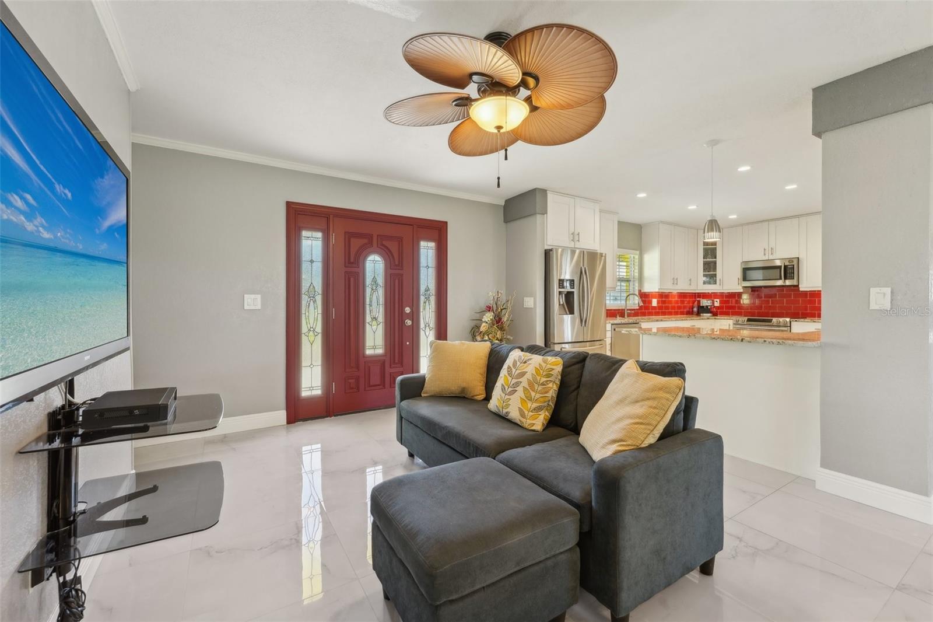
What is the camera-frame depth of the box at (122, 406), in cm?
140.0
